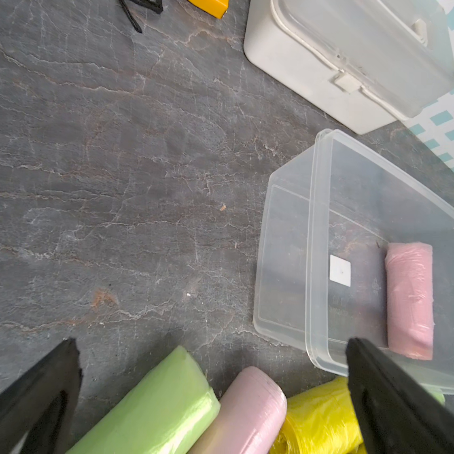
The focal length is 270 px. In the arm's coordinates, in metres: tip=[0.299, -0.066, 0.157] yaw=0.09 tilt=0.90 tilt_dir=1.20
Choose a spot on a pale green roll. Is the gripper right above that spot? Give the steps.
Pale green roll: at (164, 414)
Where the gripper would land: (119, 323)
Offset right in the picture: about 0.029 m
Offset up in the picture: about -0.055 m
Picture right, in the arm's axes = (cos(yaw), sin(yaw)) = (cos(0.09), sin(0.09)) = (0.996, 0.090)
Picture up, in the arm's axes = (-sin(yaw), cos(yaw)) = (-0.090, 0.996)
Move = offset right * picture right + offset up * picture up = 0.029 * (0.996, 0.090) + (-0.055) * (-0.090, 0.996) = (0.034, -0.052) m
Goal = tip + move = (0.299, -0.066) + (0.034, -0.052) = (0.333, -0.118) m
Length of the move = sqrt(0.034^2 + (-0.052)^2) = 0.062 m
Lined up (within 0.02 m)? 0.062 >= 0.02, so no
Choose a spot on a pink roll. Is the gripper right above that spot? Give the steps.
Pink roll: at (410, 257)
Where the gripper would land: (119, 323)
Offset right in the picture: about 0.366 m
Offset up in the picture: about 0.065 m
Picture right, in the arm's axes = (cos(yaw), sin(yaw)) = (cos(0.09), sin(0.09)) = (0.996, 0.090)
Picture up, in the arm's axes = (-sin(yaw), cos(yaw)) = (-0.090, 0.996)
Move = offset right * picture right + offset up * picture up = 0.366 * (0.996, 0.090) + 0.065 * (-0.090, 0.996) = (0.359, 0.098) m
Goal = tip + move = (0.299, -0.066) + (0.359, 0.098) = (0.658, 0.032) m
Length of the move = sqrt(0.359^2 + 0.098^2) = 0.372 m
Lined up (within 0.02 m)? 0.372 >= 0.02, so no
